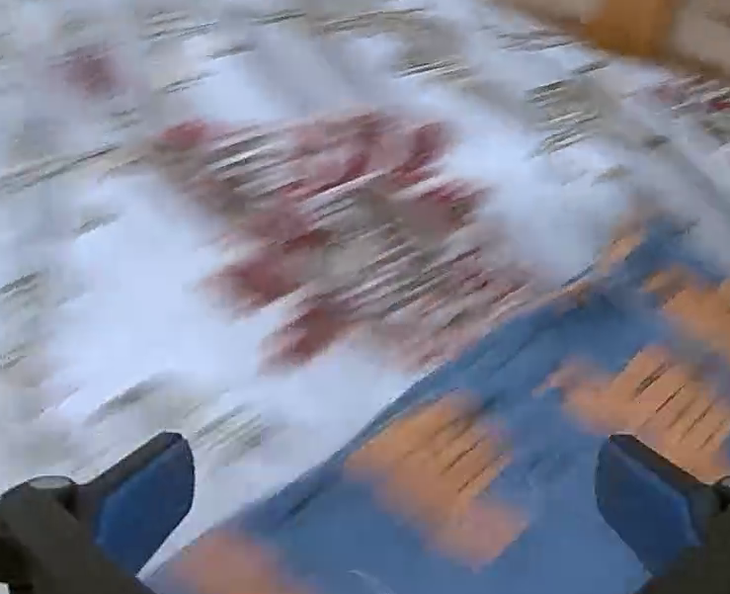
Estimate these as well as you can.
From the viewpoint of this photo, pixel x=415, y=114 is 366 mm away.
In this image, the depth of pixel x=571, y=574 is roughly 233 mm.
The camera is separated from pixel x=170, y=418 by 272 mm.
